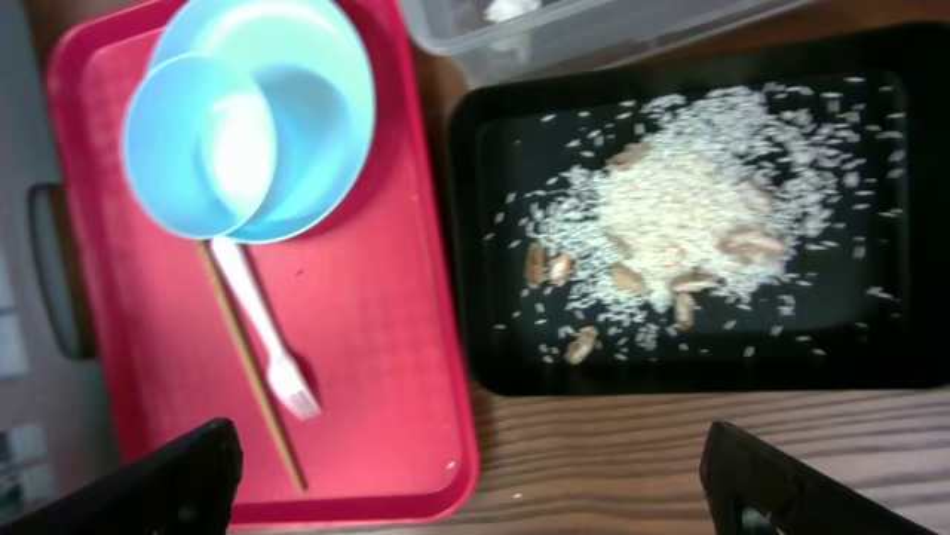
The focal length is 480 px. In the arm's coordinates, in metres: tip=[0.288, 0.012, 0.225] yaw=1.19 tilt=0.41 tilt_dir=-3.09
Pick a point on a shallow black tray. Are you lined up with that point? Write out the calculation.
Shallow black tray: pixel (506, 156)
Going straight down, the gripper lands at: (534, 299)
Offset right in the image ≈ -0.020 m
Offset up in the image ≈ 0.095 m
Image right, in the arm's axes = (cos(yaw), sin(yaw)) = (cos(1.19), sin(1.19)) = (0.372, 0.928)
Image up, in the arm's axes = (-sin(yaw), cos(yaw)) = (-0.928, 0.372)
Move = offset right × image right + offset up × image up = -0.020 × (0.372, 0.928) + 0.095 × (-0.928, 0.372) = (-0.096, 0.017) m
New position = tip + move = (0.288, 0.012) + (-0.096, 0.017) = (0.192, 0.029) m
Length of the move = √((-0.096)² + 0.017²) = 0.097 m
Lined up (within 0.02 m)? 0.097 ≥ 0.02, so no
